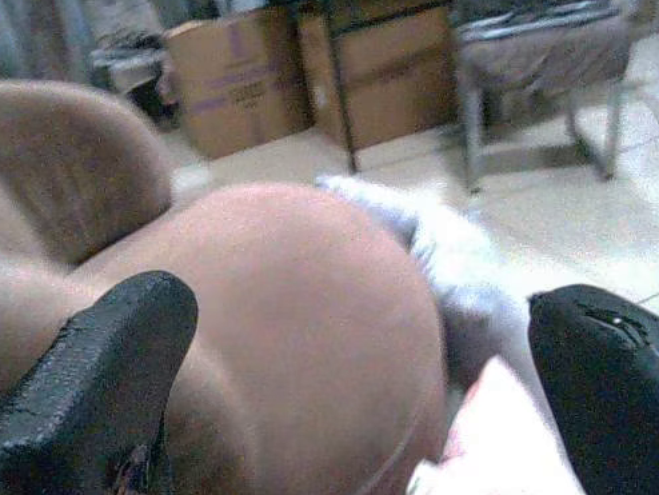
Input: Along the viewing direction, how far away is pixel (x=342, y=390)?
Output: Approx. 50.3 cm.
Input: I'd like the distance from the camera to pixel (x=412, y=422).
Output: Approx. 49.7 cm.
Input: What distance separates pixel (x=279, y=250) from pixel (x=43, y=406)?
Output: Approx. 64.3 cm.
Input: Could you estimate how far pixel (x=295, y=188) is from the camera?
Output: Approx. 91.9 cm.
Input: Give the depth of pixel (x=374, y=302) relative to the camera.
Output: Approx. 59.9 cm.
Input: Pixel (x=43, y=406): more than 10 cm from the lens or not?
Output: No.
